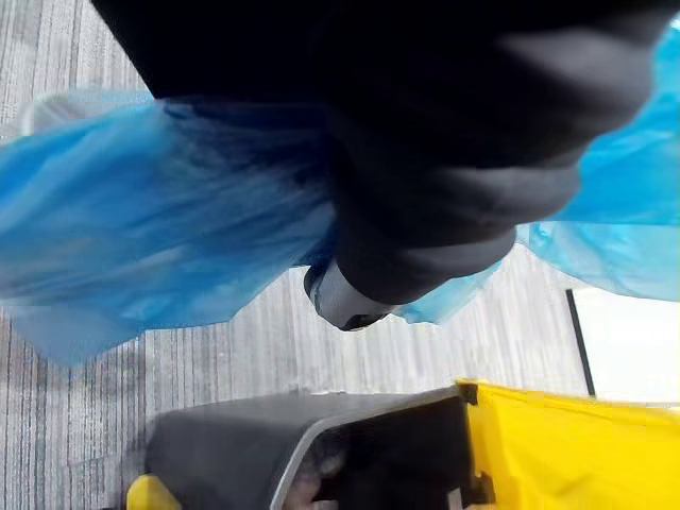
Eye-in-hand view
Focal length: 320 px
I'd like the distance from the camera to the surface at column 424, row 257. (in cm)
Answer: 8.6cm
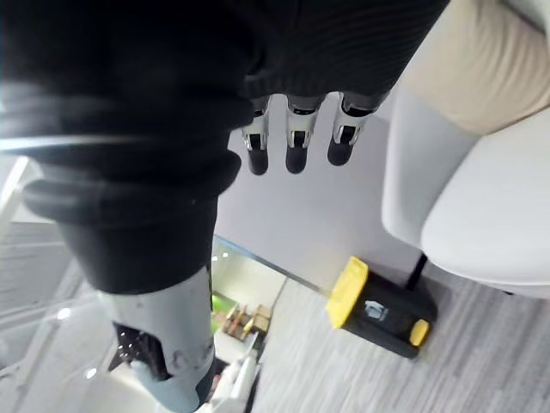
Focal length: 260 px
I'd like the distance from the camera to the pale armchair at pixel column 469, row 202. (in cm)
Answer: 69.3cm
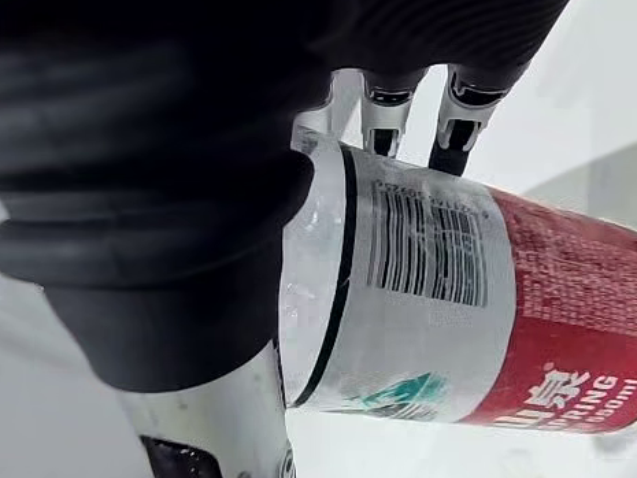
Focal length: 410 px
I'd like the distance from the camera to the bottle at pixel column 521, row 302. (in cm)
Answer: 9.8cm
